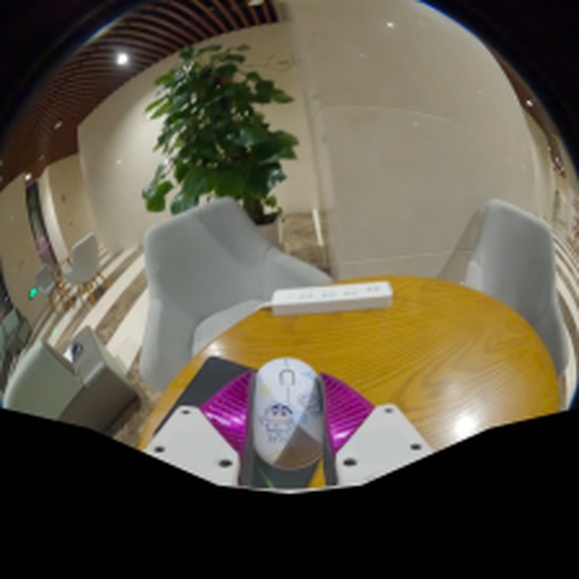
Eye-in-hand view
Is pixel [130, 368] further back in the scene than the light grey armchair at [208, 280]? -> Yes
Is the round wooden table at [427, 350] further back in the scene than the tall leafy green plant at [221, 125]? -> No
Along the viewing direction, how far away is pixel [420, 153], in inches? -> 24.6 inches
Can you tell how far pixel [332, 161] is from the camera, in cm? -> 67.9 centimeters
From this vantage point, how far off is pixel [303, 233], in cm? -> 292.4 centimeters
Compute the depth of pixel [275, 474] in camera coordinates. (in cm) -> 20.6 centimeters
